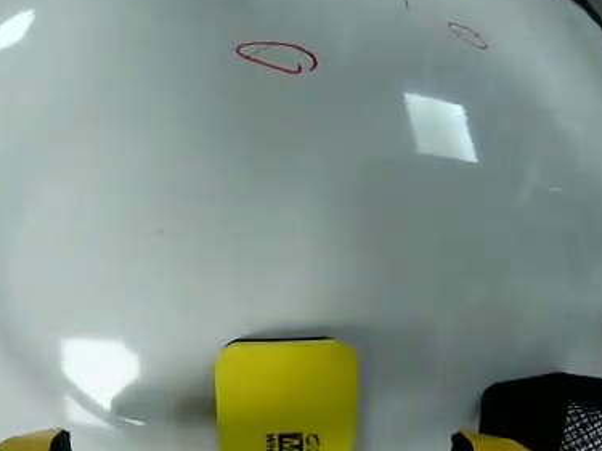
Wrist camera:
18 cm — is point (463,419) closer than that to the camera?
yes
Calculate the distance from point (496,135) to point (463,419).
16.1 cm
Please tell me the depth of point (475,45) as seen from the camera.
20.4 cm
